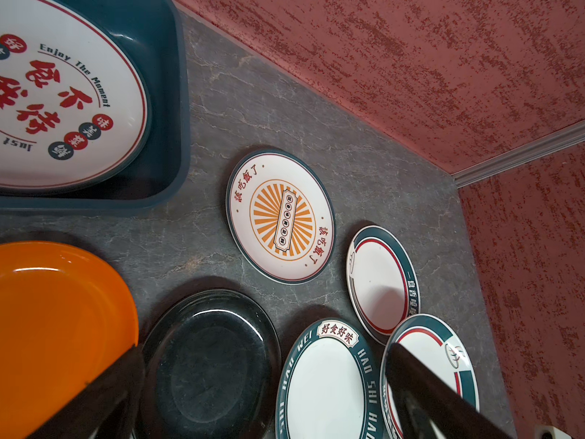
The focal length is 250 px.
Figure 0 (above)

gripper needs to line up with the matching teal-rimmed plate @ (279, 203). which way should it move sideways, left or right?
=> Right
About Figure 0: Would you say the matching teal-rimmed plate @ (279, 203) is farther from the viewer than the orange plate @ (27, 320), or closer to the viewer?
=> Farther
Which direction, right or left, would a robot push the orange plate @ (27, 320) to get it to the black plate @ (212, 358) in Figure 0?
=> Right
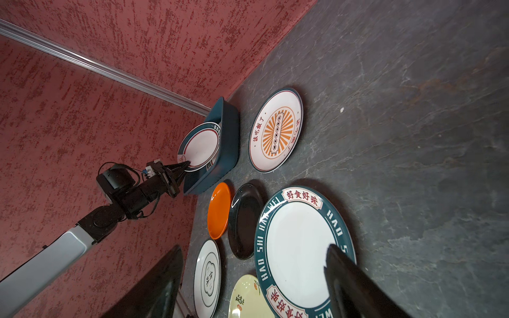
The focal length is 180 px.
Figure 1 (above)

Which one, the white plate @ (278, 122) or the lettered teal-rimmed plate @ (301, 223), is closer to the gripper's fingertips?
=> The lettered teal-rimmed plate
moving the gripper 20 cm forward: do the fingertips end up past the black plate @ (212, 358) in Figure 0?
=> Yes
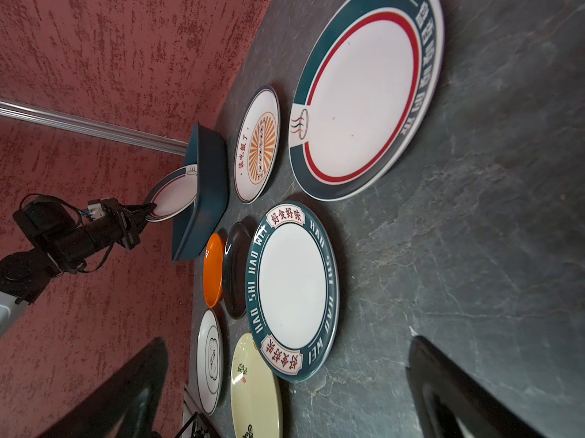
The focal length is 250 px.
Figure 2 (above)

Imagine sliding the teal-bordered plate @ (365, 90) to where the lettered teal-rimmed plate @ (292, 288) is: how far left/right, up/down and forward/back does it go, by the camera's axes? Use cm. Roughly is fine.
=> Left: 7 cm, down: 19 cm, forward: 7 cm
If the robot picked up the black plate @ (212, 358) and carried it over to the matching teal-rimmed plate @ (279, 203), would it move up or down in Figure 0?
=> Up
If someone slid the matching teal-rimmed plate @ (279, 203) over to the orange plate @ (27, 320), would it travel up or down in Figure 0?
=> Down
